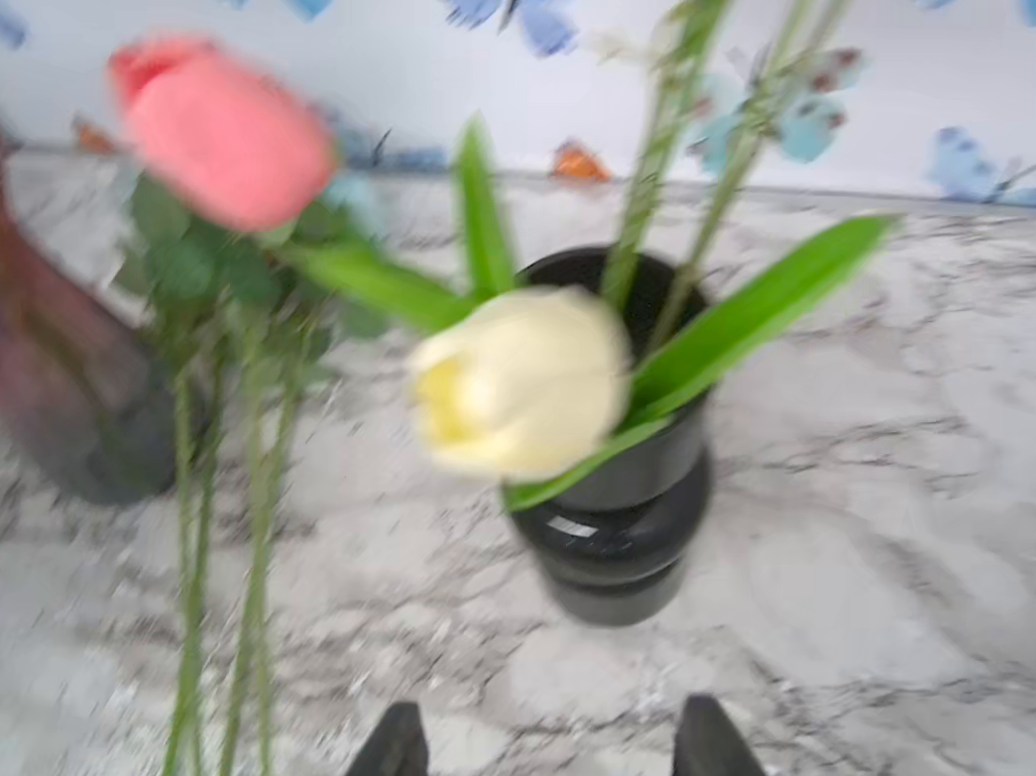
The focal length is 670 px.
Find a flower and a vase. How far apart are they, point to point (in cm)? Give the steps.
Flower: pixel (233, 141), depth ≈ 14.1 cm
Vase: pixel (48, 356), depth ≈ 35.4 cm
Gap in the image plane ≈ 19.9 cm
Depth gap = 35.4 − 14.1 = 21.3 cm
Total distance = √(gap in the image plane² + depth gap²) = √(19.9² + 21.3²) = 29.1 cm
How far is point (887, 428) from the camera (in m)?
0.42
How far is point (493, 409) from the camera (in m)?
0.10
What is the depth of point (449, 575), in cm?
39.1
